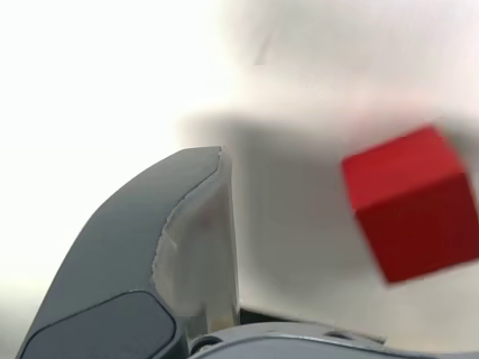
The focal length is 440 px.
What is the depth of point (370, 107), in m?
0.174
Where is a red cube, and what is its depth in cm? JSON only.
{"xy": [414, 203], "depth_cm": 14.8}
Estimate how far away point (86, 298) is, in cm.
7.6
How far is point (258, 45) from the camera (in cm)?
16.6
